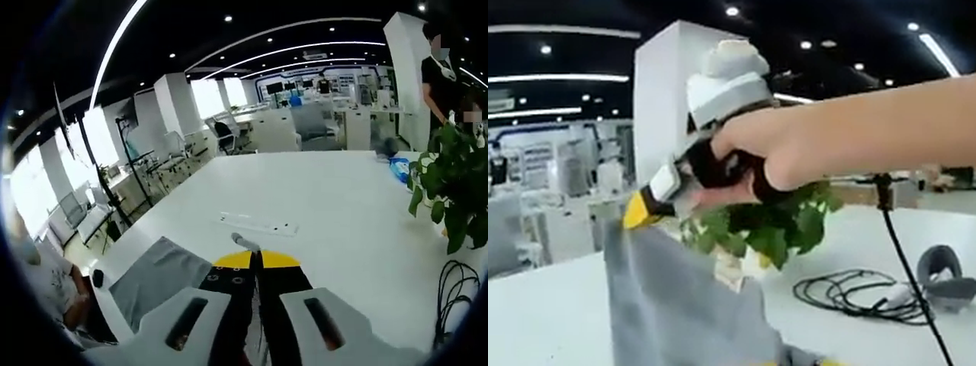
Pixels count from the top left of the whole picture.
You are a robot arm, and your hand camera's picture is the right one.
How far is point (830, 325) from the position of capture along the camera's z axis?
21.15 inches

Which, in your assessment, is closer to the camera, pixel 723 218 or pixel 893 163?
pixel 893 163

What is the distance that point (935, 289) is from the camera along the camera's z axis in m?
0.523

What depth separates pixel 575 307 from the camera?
66.7cm

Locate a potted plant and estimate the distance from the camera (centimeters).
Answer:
[769, 227], 70.0 centimeters

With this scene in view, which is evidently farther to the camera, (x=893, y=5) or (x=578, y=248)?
(x=893, y=5)

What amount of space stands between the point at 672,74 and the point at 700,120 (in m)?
3.383

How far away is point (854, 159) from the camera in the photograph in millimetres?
200

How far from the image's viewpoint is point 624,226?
12.47 inches

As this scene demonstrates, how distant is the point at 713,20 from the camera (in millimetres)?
3737

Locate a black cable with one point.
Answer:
(862, 293)

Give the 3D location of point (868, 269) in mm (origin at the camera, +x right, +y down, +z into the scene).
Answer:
(357, 229, 793)

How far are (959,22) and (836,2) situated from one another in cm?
175.9

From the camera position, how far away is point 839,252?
95.4cm

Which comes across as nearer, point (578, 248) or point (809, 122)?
point (809, 122)

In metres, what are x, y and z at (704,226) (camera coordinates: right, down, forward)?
(-0.066, 0.101, 0.776)

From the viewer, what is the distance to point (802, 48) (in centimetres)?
446.5

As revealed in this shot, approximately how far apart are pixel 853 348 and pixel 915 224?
3.244 ft

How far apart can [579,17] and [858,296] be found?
4.012 metres

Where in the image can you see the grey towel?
(677,305)
